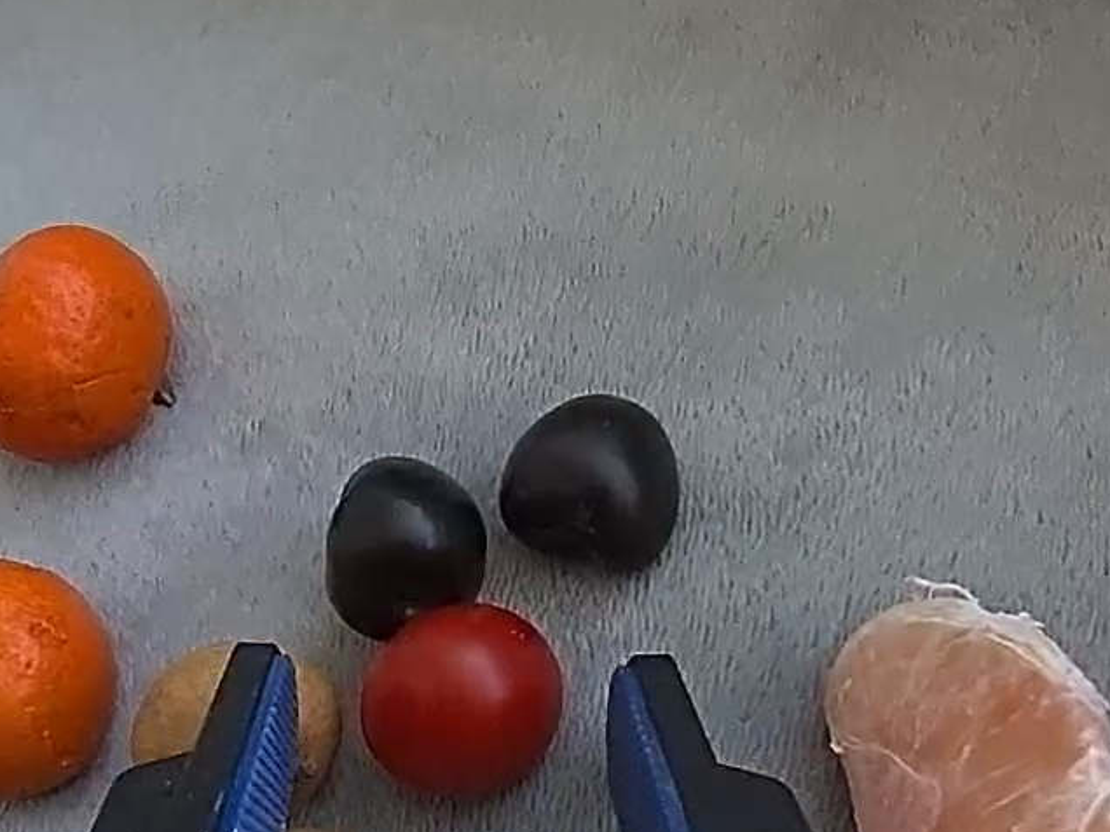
**After a horizontal flip of the image, would the orange at column 68, row 320 sit on the left side of the small red tomato at column 456, row 705?**
no

**Seen through the front of a slide of this image, which side holds the orange at column 68, row 320, left or right?**
left

